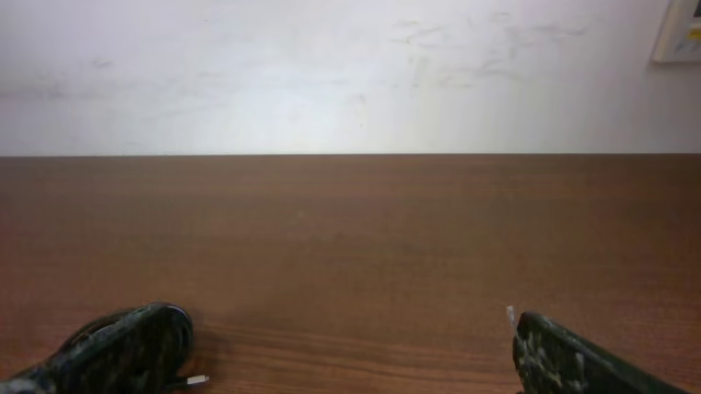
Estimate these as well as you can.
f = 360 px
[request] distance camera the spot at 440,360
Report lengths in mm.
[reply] approximately 272 mm
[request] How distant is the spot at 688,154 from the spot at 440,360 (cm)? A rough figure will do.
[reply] approximately 58 cm
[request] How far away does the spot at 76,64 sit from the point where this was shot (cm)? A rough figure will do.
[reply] approximately 62 cm
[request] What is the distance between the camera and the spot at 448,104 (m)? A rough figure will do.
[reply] approximately 0.58 m
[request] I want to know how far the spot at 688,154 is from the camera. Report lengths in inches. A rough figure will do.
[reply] approximately 22 in
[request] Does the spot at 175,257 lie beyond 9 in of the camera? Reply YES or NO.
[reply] YES
